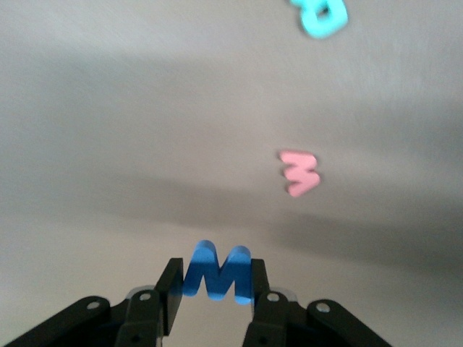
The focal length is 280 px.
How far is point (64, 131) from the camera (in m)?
0.226
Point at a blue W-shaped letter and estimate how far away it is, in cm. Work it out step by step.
Pixel: (215, 269)
Edges: (189, 267), (251, 276)
Size in the image = sqrt((251 - 189)^2 + (276 - 267)^2) = 63 px
Actual size: about 3.3 cm
Depth = focal length * actual size / size in the image = 280 * 3.3 / 63 = 14.7 cm
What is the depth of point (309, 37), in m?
0.185
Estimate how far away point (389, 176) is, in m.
0.212
